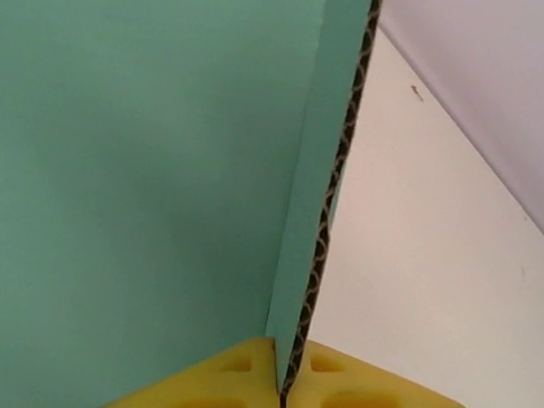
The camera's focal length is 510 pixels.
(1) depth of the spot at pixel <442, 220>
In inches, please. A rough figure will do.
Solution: approx. 17 in
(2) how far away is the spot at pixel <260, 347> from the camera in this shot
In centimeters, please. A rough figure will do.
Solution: approx. 9 cm
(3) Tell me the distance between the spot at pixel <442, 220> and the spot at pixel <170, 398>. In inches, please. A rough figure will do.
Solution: approx. 16 in
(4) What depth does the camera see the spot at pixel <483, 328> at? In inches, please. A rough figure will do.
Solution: approx. 17 in
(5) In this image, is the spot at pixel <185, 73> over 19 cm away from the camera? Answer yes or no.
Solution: no
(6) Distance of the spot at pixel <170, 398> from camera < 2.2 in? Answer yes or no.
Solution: no
